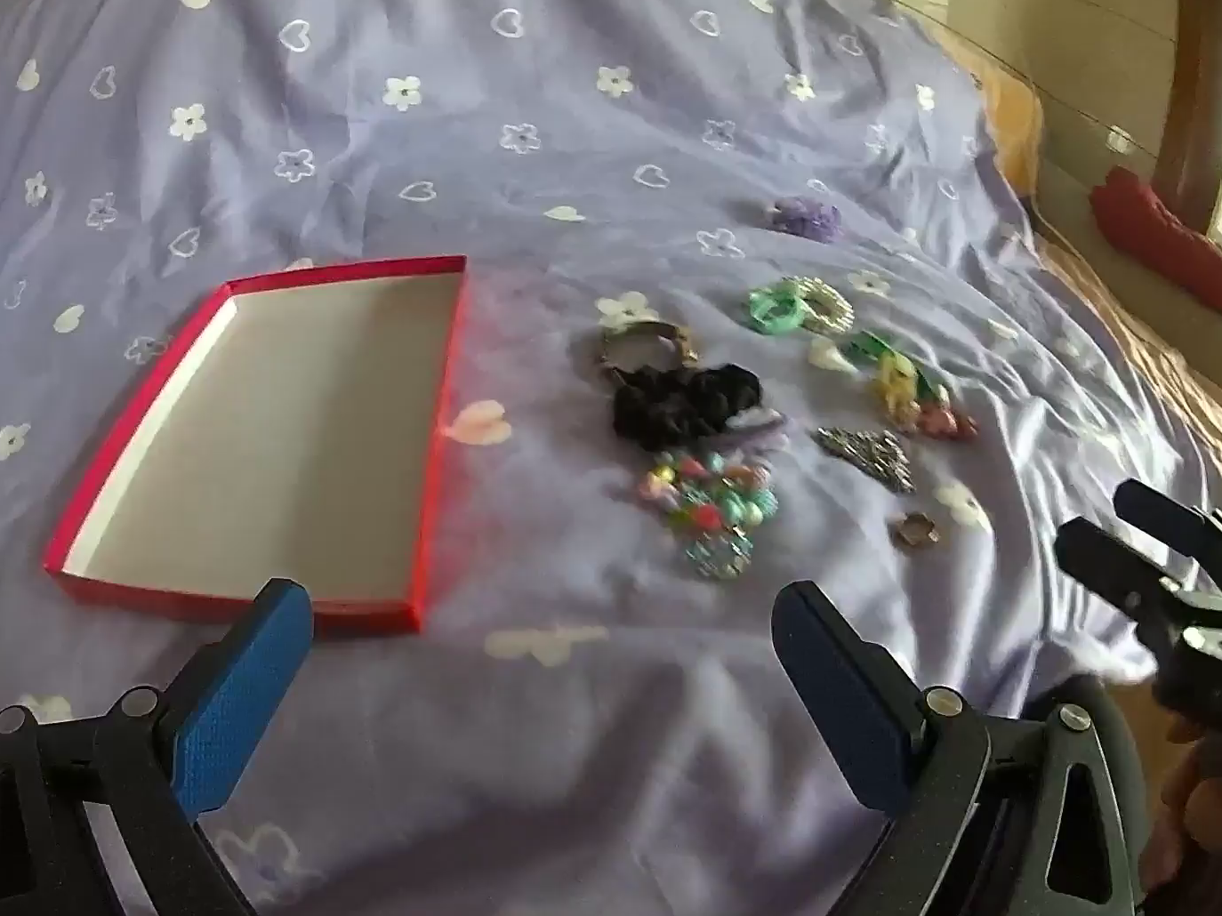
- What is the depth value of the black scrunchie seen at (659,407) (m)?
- From the lens, the black scrunchie seen at (659,407) is about 0.277 meters away.
